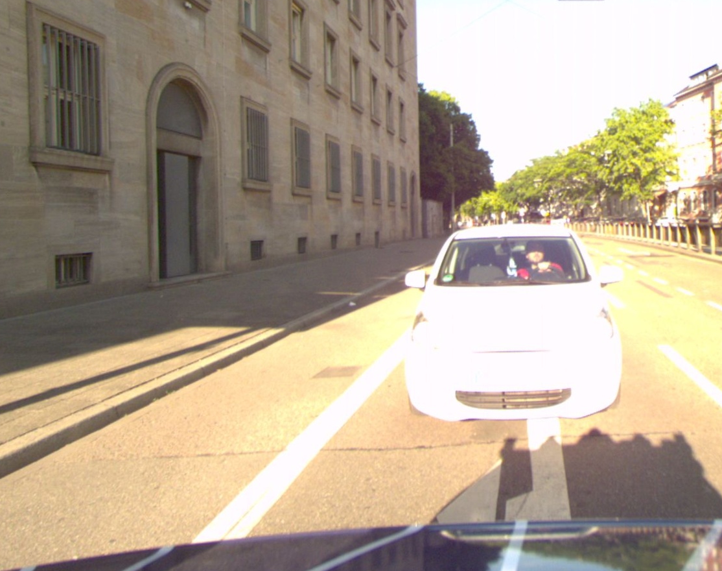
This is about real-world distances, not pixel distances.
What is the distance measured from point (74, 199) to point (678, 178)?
61037 mm

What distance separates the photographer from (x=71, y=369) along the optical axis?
25.3ft

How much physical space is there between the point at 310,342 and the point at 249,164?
355 inches

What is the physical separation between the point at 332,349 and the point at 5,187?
538cm

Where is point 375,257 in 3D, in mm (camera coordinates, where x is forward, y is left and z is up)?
(23769, -800, 1112)

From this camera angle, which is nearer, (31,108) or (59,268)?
(31,108)

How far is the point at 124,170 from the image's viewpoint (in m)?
12.4

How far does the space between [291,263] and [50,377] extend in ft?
41.7

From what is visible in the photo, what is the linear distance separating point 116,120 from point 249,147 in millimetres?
5027

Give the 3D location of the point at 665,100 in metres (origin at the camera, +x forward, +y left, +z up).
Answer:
(59.54, -34.45, 20.89)

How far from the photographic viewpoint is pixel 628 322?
8431mm

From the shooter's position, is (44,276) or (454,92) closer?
(44,276)

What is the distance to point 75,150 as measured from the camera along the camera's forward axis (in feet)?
38.4

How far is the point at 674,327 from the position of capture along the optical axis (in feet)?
25.7

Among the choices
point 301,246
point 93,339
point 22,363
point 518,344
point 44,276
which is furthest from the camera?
point 301,246

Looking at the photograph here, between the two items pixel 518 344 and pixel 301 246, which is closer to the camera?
pixel 518 344

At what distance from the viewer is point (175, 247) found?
47.4 ft

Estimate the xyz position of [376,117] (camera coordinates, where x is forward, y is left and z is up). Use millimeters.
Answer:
(29337, -973, 8297)

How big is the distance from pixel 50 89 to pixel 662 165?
5922cm

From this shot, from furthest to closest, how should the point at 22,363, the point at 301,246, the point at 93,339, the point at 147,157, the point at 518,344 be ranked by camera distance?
the point at 301,246 > the point at 147,157 > the point at 93,339 > the point at 22,363 > the point at 518,344

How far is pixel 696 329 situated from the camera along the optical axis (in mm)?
7505

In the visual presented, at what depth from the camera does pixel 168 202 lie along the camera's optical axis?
1419cm

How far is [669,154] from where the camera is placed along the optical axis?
55453mm
